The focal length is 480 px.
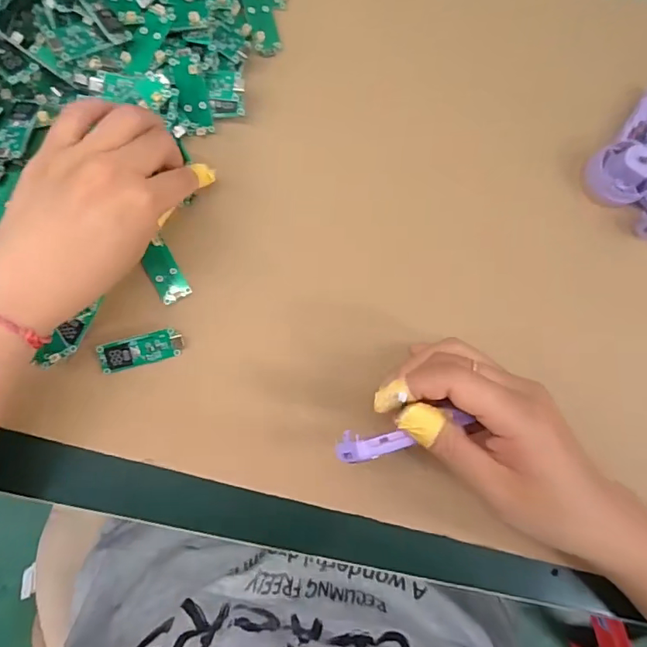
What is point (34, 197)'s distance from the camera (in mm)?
212

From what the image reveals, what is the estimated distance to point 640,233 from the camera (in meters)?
0.341

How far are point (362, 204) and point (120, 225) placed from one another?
18.7 centimetres

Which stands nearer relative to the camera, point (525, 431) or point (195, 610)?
point (525, 431)

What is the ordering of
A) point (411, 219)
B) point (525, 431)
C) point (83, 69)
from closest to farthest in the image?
point (525, 431), point (83, 69), point (411, 219)

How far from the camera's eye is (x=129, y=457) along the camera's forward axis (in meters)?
0.284

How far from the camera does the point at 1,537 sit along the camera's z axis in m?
0.892

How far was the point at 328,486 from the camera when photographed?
298 millimetres

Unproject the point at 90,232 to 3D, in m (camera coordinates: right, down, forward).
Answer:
(-0.114, -0.044, 0.218)

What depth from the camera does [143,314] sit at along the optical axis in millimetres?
293

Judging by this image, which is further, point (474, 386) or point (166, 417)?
point (166, 417)

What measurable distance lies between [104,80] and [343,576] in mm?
357

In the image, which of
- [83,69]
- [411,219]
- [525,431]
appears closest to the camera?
[525,431]

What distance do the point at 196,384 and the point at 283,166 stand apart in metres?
0.163

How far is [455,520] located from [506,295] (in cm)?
16.6

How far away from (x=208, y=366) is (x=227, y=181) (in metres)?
0.124

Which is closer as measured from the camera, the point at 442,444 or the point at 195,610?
the point at 442,444

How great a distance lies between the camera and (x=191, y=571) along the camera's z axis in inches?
13.81

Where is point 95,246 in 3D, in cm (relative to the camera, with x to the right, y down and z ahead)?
(-11.2, -3.8, 22.1)

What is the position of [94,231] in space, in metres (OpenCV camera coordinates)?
(-0.112, -0.045, 0.219)

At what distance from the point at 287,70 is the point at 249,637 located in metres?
0.351

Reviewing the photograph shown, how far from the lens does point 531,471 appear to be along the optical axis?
24.1cm

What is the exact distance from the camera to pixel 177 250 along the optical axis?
0.299m
